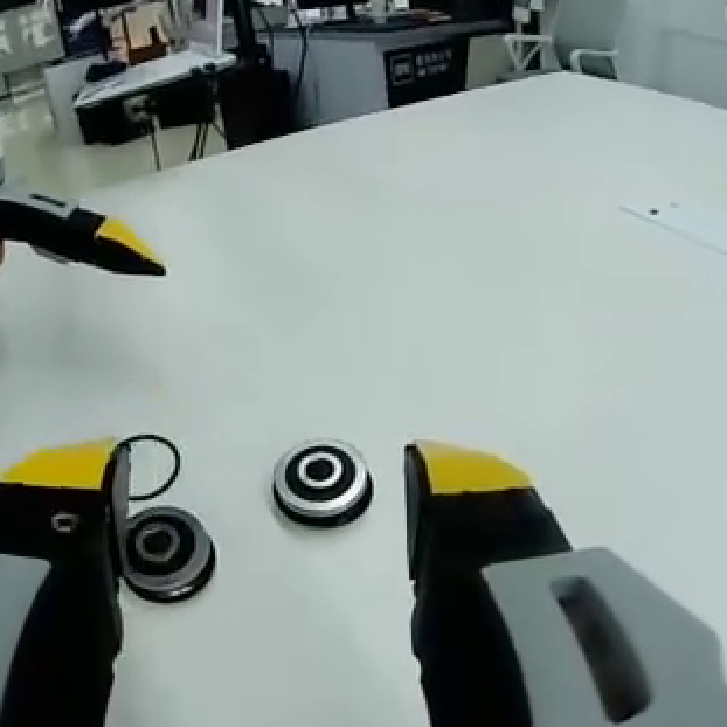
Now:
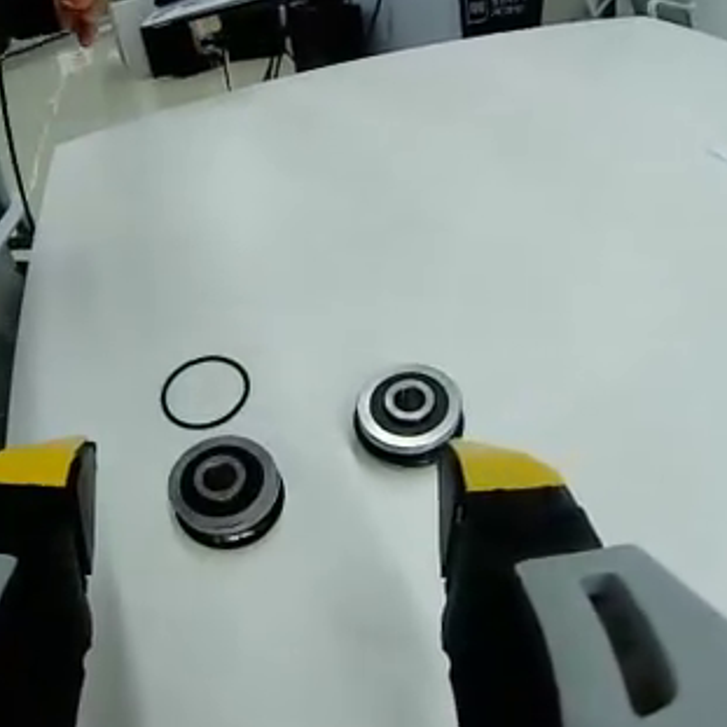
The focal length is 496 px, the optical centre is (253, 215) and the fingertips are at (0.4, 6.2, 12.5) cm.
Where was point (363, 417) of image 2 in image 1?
[280, 487]
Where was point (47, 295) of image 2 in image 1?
out of view
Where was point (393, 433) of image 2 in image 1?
[309, 500]
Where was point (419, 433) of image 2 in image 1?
[332, 498]
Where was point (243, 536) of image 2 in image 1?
[182, 591]
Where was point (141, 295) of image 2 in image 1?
[80, 377]
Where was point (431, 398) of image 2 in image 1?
[339, 467]
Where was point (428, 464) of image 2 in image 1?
[346, 520]
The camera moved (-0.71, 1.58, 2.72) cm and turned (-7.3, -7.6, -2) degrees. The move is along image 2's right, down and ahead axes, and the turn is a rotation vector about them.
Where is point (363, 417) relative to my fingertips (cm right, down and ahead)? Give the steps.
In image 1: (280, 487)
Lens distortion: too large to triangulate
Estimated depth ≈ 17.4 cm
Right of the camera ≈ 4.2 cm
Down from the camera ≈ 7.7 cm
From the fingertips = (right, down, depth) - fingertips = (4.2, 7.7, 17.4) - (0.4, 6.2, 12.5) = (3.8, 1.5, 4.9) cm
Between the fingers? no
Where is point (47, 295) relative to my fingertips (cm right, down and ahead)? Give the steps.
In image 1: out of view, so can't triangulate
Estimated depth ≈ 31.3 cm
Right of the camera ≈ -13.9 cm
Down from the camera ≈ 5.5 cm
From the fingertips = (right, down, depth) - fingertips = (-13.9, 5.5, 31.3) - (0.4, 6.2, 12.5) = (-14.3, -0.7, 18.8) cm
Between the fingers? no
